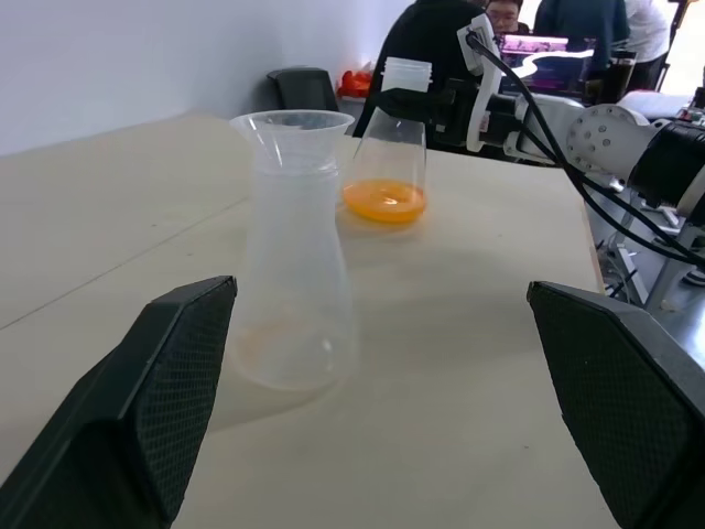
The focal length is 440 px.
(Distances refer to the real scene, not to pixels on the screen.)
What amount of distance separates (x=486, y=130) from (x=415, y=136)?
0.067 metres

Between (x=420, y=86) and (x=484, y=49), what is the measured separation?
0.058m

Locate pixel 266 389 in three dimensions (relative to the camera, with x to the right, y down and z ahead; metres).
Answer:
(-0.048, 0.069, 0.240)

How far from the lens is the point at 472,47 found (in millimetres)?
347

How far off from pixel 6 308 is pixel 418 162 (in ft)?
1.154

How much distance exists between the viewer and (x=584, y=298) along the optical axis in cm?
8.3

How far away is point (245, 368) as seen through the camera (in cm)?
25.1

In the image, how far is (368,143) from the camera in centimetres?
41.8

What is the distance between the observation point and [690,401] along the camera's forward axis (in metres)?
0.057

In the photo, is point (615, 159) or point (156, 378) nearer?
point (156, 378)

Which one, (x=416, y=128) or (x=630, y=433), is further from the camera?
(x=416, y=128)

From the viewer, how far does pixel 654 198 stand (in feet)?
1.060

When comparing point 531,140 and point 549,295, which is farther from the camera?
point 531,140

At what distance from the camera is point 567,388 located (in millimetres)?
85

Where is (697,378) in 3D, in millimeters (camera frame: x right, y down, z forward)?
(49, 16, 61)

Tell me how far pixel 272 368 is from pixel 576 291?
19.4 cm

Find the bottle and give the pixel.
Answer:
(293, 254)

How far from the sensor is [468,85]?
0.354m
